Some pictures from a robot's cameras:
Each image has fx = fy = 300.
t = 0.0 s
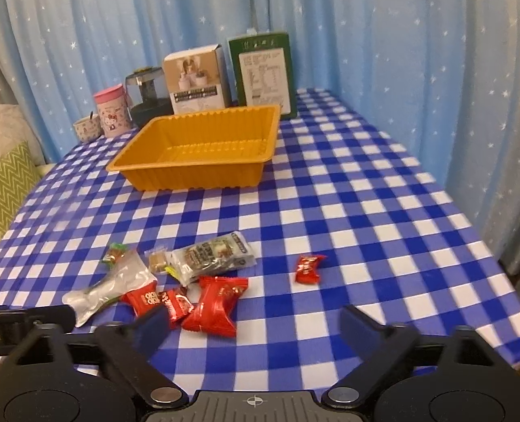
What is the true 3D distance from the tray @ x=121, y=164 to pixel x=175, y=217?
Roughly 6 inches.
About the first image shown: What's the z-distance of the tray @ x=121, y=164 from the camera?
Estimated at 19 inches.
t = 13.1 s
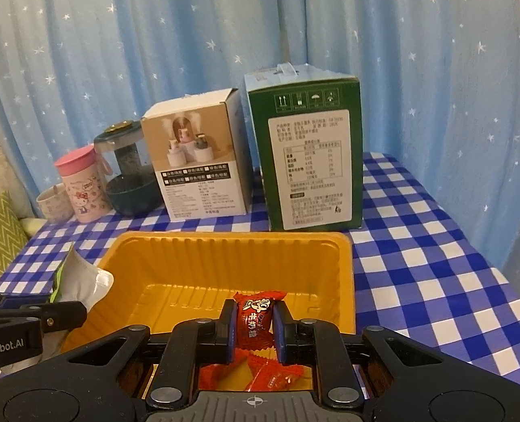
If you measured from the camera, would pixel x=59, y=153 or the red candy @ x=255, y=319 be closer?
That's the red candy @ x=255, y=319.
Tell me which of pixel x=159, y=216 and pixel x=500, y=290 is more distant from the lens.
Pixel x=159, y=216, it's more distant.
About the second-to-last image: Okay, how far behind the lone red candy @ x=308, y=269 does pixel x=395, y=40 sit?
By about 18 inches.
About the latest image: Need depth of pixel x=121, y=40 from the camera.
About 25 inches from the camera.
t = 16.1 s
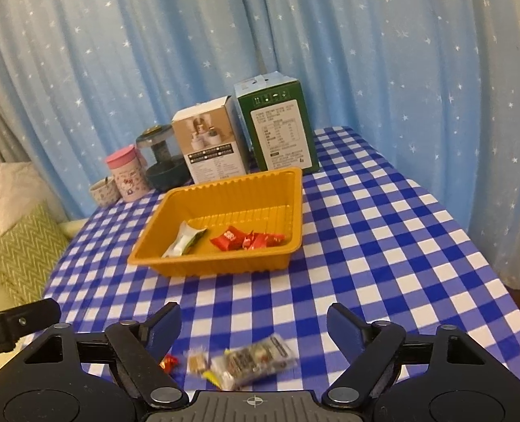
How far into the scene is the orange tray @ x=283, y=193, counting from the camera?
22 inches.
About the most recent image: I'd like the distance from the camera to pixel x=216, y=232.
The depth is 22 inches.
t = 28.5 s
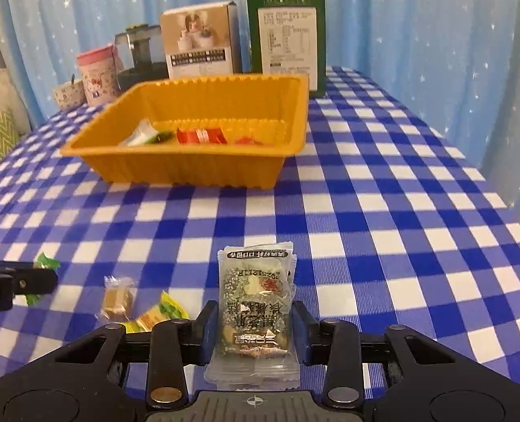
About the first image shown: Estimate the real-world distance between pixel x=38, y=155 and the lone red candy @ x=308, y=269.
Straight line: 61 inches.
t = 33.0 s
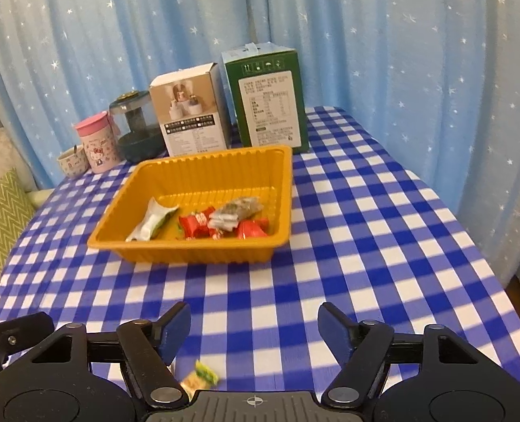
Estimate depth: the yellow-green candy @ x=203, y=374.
Close to 10 inches.
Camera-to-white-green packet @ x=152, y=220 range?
Depth: 18 inches.
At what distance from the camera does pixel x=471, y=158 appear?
That's 33 inches.
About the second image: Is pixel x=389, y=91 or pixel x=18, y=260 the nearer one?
Pixel x=18, y=260 is closest.
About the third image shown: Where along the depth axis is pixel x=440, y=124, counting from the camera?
Roughly 32 inches.
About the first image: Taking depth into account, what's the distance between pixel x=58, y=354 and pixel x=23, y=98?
They're about 64 inches apart.
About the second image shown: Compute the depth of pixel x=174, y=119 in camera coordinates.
It's roughly 16 inches from the lens.
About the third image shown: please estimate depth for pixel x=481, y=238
The camera is 40 inches from pixel x=481, y=238.
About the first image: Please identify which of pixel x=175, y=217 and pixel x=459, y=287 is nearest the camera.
Looks like pixel x=459, y=287.
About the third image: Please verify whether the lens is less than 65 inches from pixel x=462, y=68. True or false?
true
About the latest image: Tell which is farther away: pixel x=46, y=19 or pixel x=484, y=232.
The more distant is pixel x=484, y=232.
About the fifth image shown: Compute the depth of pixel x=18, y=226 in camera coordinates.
Pixel x=18, y=226 sits about 39 inches away.
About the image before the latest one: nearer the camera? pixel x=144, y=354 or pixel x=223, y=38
Looks like pixel x=144, y=354.
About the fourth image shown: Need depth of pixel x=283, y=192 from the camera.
Looks like 12 inches.
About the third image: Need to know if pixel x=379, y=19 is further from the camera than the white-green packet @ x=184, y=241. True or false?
true
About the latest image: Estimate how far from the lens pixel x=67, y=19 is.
Roughly 28 inches.
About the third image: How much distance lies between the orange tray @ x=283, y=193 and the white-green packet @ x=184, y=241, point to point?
Approximately 8 inches.
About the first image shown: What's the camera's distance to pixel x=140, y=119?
30 inches from the camera.
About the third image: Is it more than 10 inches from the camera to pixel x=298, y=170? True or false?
true
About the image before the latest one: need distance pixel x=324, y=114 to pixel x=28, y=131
Approximately 55 inches.
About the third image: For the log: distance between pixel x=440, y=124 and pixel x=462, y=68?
Close to 8 inches.
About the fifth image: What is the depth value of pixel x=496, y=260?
The camera is 37 inches from pixel x=496, y=260.
